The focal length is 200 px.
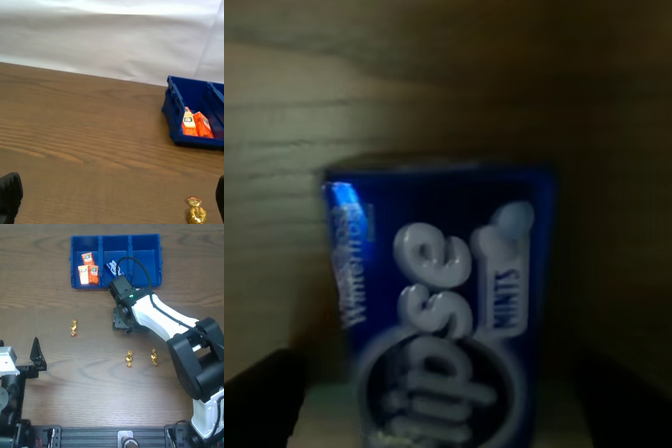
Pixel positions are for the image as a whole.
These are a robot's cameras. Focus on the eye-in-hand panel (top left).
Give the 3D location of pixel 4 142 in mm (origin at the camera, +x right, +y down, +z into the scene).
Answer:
(-180, 51, 338)

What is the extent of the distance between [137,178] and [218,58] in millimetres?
429

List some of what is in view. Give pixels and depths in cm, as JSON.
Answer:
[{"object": "gold candy", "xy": [195, 210], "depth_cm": 25.5}, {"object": "tray", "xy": [212, 142], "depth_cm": 36.1}, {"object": "white backdrop", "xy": [76, 31], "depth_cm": 55.0}]

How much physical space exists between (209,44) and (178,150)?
1.075ft

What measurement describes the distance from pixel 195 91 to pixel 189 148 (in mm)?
153

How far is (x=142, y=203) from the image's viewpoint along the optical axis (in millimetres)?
272

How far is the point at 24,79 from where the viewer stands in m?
0.536

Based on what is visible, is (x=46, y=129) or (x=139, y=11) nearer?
(x=46, y=129)

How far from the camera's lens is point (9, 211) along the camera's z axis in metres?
0.092

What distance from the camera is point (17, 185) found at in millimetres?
98

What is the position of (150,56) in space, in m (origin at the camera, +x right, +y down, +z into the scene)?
(0.108, -0.155, 0.560)

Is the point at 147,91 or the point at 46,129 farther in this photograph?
the point at 147,91

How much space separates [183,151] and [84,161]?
18.3 cm

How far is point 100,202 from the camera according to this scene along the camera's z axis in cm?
26.7

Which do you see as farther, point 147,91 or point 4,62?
point 4,62

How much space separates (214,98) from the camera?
418mm

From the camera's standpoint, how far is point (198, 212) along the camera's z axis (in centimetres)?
25.4

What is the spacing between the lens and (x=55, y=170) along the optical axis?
30.3 cm
